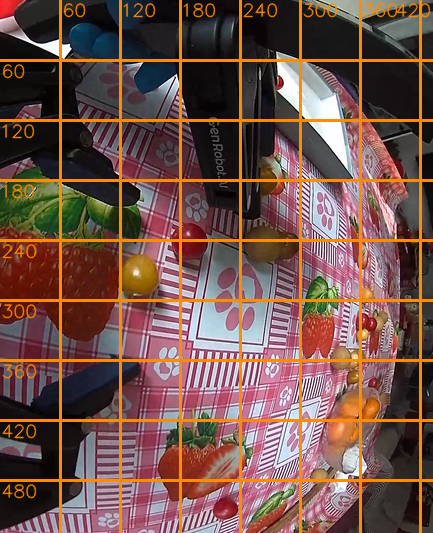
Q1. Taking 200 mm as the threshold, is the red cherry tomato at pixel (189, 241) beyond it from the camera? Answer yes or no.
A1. No

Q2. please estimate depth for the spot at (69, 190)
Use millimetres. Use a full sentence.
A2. Looking through the camera, the spot at (69, 190) is about 105 mm away.

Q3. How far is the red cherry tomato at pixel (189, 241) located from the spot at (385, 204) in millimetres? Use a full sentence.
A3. From the red cherry tomato at pixel (189, 241) to the spot at (385, 204) it is 652 mm.

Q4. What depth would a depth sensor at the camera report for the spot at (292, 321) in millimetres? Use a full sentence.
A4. From where the picture was taken, the spot at (292, 321) is about 206 mm away.

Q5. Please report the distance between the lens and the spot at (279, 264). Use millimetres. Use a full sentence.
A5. The spot at (279, 264) appears at a camera distance of 200 mm.

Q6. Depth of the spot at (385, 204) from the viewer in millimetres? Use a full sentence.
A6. The photo places the spot at (385, 204) at a depth of 541 mm.

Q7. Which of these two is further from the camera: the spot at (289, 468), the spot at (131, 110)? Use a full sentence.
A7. Comparing how far the spot at (289, 468) and the spot at (131, 110) are from the camera, the farther is the spot at (289, 468).

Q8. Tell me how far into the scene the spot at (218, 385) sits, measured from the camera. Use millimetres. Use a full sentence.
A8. The spot at (218, 385) is at a depth of 150 mm.

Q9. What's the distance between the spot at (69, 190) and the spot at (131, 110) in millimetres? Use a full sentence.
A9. From the spot at (69, 190) to the spot at (131, 110) it is 71 mm.

